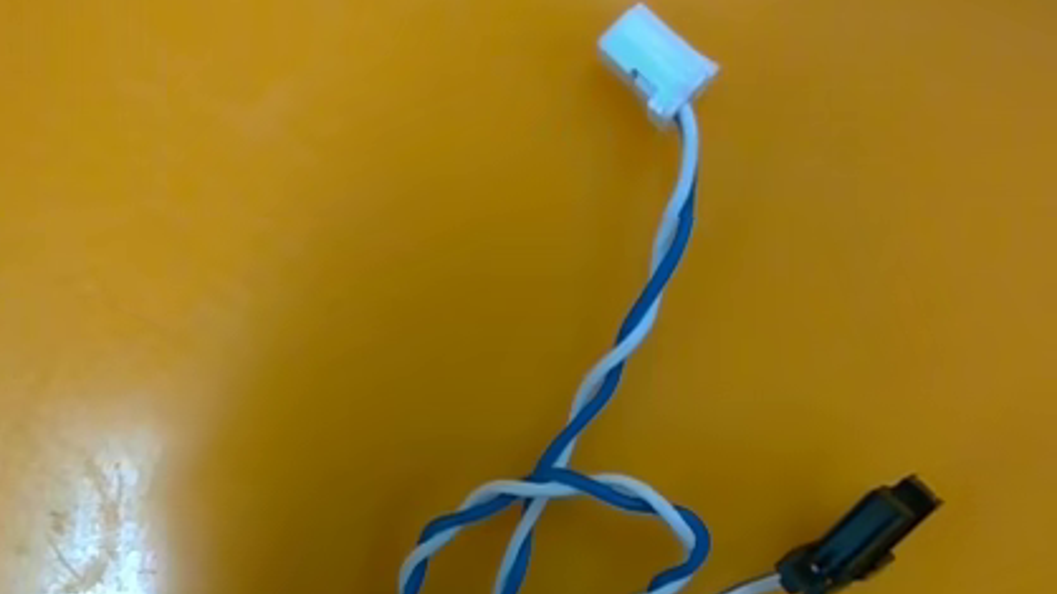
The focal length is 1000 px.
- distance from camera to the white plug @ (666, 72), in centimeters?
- Roughly 7.8 centimeters
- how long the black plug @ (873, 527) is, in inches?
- Roughly 0.6 inches
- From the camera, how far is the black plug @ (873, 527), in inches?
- Roughly 3.2 inches
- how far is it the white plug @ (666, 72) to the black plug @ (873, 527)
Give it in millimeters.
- Roughly 40 millimeters
